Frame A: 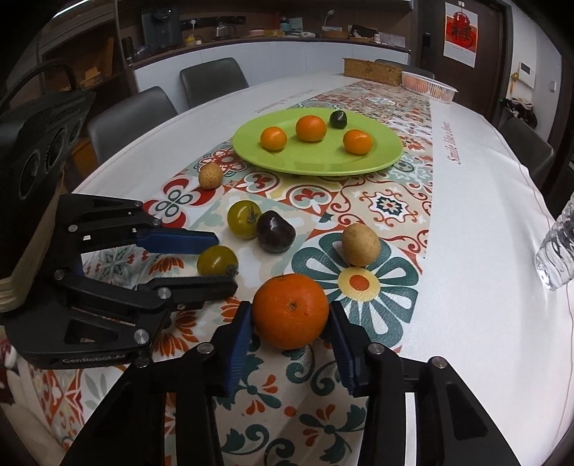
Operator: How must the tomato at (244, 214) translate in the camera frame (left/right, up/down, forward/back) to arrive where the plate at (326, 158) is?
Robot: 74 mm right / 79 mm up / 81 mm forward
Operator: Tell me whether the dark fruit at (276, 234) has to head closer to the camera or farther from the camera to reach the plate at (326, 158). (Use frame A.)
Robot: Farther
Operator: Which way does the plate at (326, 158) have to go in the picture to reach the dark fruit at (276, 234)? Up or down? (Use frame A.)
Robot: Down
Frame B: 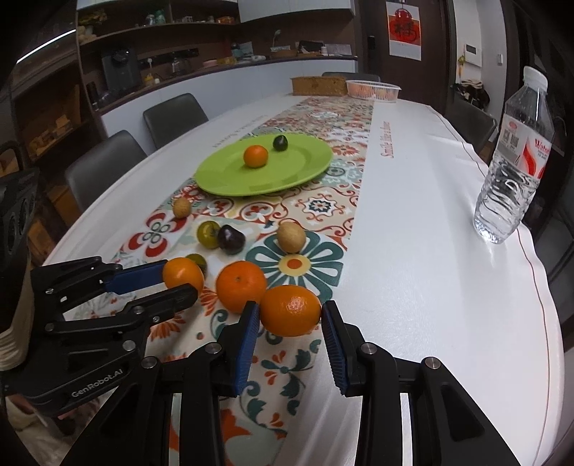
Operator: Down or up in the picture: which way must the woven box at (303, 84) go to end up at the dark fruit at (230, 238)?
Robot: Down
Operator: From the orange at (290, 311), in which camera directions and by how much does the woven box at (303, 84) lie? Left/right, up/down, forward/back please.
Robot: 65 mm right / 808 mm up / 733 mm forward
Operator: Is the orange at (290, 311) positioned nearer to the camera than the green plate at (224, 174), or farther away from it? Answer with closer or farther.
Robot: Closer
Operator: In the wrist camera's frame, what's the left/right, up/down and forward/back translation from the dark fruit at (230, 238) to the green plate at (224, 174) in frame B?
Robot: 49 mm left / 109 mm up / 126 mm forward
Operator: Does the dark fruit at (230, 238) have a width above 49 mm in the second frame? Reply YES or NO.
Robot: NO
